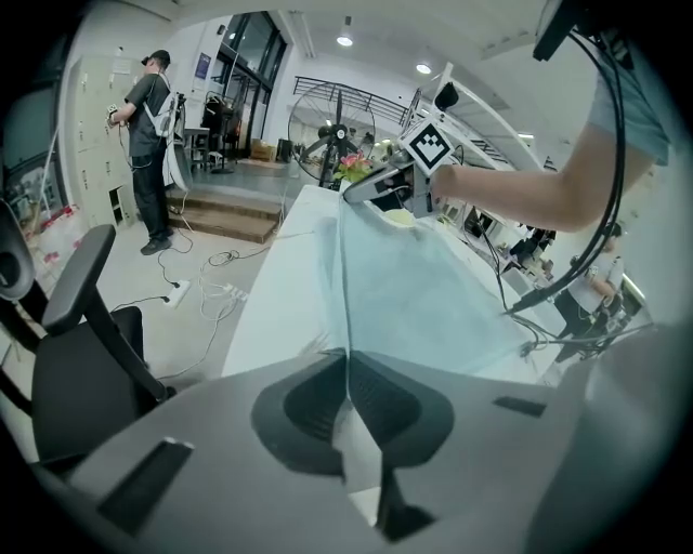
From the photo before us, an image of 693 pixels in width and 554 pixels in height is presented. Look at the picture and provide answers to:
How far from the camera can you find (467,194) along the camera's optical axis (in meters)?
0.24

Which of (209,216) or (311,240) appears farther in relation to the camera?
(209,216)

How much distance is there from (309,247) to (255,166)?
173.05 inches

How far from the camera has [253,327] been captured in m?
0.11

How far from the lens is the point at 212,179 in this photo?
1.86 meters

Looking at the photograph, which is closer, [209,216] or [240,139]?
[209,216]

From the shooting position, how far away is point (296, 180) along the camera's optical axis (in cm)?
288.0

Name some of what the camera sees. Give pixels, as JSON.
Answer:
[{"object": "cloth", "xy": [412, 282]}]

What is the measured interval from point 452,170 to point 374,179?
14.5cm

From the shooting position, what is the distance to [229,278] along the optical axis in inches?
40.14

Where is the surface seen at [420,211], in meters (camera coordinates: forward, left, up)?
(0.278, -0.138, 0.115)

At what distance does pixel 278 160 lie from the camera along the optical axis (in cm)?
458.5

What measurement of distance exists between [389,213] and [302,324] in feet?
1.54

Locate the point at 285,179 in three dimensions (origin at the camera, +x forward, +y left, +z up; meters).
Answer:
(2.755, 1.160, 1.799)

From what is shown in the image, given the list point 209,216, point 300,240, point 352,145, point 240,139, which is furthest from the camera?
point 240,139

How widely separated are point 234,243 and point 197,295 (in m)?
0.65

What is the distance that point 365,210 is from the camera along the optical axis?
29.2 centimetres

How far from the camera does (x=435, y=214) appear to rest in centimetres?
28.3
